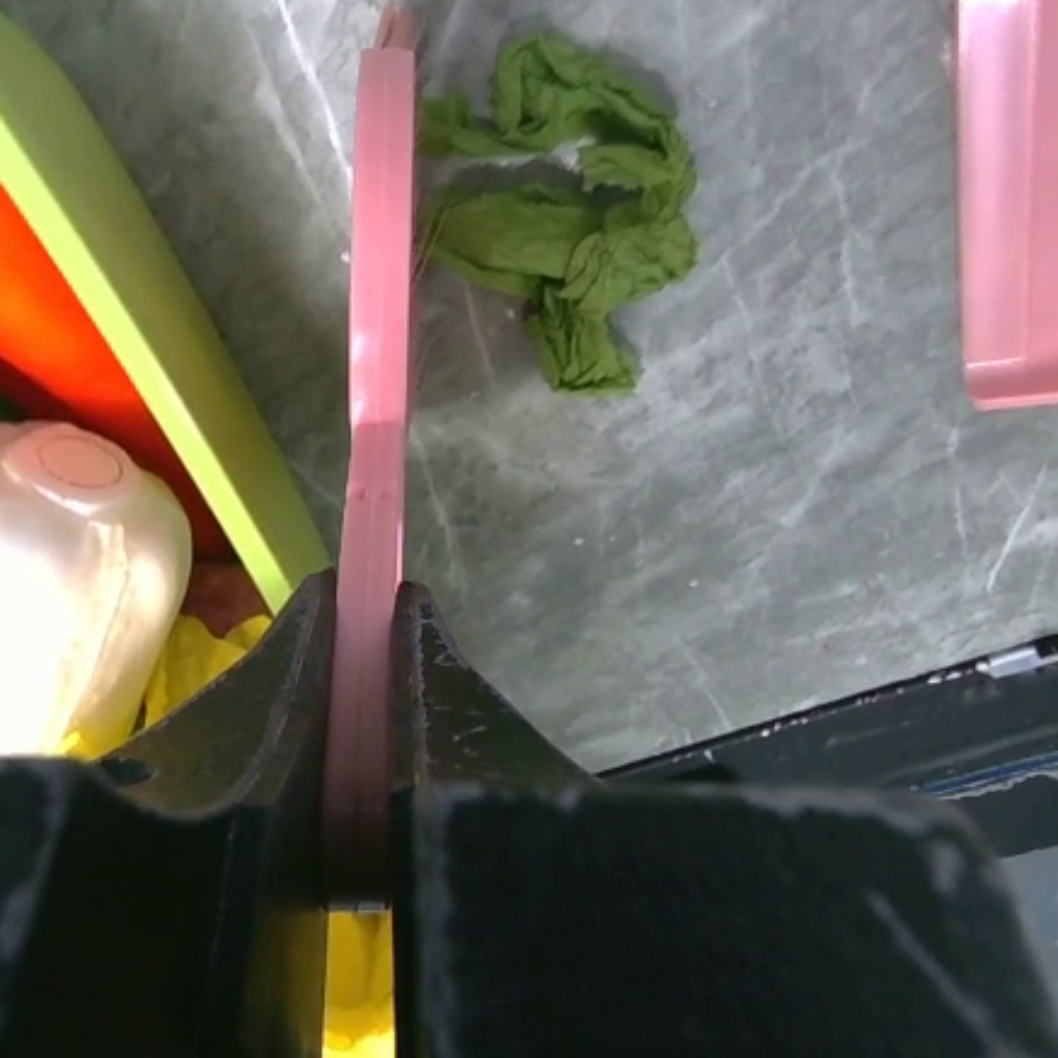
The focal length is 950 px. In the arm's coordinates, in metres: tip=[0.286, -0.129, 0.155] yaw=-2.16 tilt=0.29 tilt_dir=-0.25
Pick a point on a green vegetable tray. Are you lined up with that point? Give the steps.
Green vegetable tray: pixel (15, 102)
Spot straight below the gripper: (442, 283)
Gap right in the picture: about -0.084 m
Gap up in the picture: about 0.054 m
Picture right, in the arm's axes = (cos(yaw), sin(yaw)) = (cos(-2.16), sin(-2.16)) = (-0.556, -0.831)
Picture up, in the arm's axes = (-sin(yaw), cos(yaw)) = (0.831, -0.556)
Move = gap right * picture right + gap up * picture up = -0.084 * (-0.556, -0.831) + 0.054 * (0.831, -0.556) = (0.092, 0.040) m
New position = tip + move = (0.286, -0.129) + (0.092, 0.040) = (0.378, -0.089) m
Distance to move = sqrt(0.092^2 + 0.040^2) = 0.100 m
Lined up (within 0.02 m)? 0.100 >= 0.02, so no
